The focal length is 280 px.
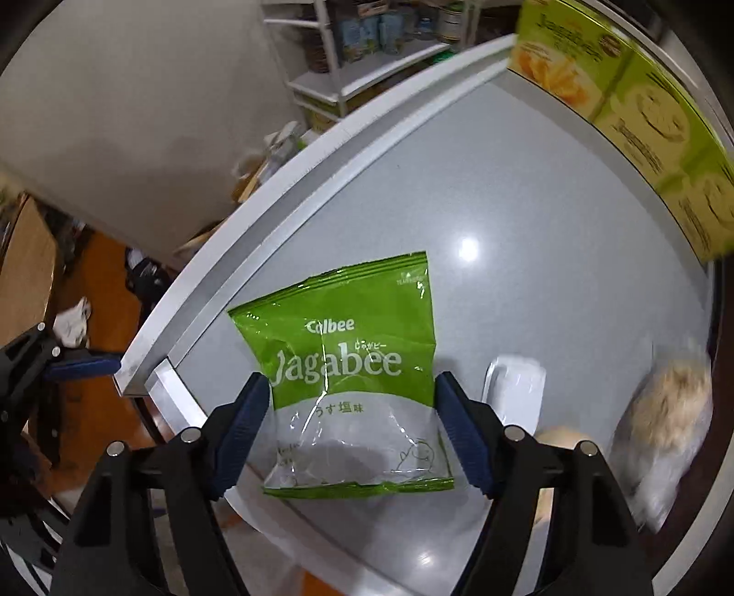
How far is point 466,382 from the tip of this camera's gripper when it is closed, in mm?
61

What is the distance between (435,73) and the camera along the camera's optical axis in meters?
0.156

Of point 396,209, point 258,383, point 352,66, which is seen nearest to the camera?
point 258,383

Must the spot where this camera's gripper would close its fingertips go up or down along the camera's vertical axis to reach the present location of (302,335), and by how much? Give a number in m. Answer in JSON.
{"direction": "up", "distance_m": 0.024}

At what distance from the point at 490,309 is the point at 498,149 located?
0.123 metres

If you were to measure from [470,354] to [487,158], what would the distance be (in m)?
0.136

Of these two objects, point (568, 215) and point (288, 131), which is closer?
point (568, 215)

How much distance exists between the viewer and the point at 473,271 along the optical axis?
0.493 ft

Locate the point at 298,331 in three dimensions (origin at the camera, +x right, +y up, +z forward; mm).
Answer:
(-26, -11, 133)

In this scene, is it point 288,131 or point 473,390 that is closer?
point 473,390

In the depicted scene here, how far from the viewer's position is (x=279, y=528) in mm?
127

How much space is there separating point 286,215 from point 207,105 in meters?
0.514

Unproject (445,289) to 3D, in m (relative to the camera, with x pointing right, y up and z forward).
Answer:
(0.051, 0.011, 0.150)

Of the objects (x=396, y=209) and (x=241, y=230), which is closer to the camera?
(x=241, y=230)

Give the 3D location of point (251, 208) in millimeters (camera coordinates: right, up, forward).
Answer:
(-58, 56, 145)

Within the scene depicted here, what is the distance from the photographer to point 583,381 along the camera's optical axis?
0.129 m

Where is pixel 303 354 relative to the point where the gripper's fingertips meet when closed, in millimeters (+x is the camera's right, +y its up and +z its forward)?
(-25, 15, 1)

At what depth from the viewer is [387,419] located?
0.379 ft

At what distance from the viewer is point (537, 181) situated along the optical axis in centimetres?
15.6

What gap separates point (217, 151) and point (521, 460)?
71.2cm

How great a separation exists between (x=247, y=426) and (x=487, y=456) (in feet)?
0.270

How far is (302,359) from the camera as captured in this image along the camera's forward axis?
0.424ft

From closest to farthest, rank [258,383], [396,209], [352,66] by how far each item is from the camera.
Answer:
[258,383] < [396,209] < [352,66]

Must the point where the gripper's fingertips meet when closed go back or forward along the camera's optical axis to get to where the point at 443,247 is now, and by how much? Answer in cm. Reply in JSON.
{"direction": "forward", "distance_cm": 2.5}

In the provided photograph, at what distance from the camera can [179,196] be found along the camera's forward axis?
1.756 feet

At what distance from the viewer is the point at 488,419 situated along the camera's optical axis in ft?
0.268

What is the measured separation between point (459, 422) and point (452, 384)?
0.019m
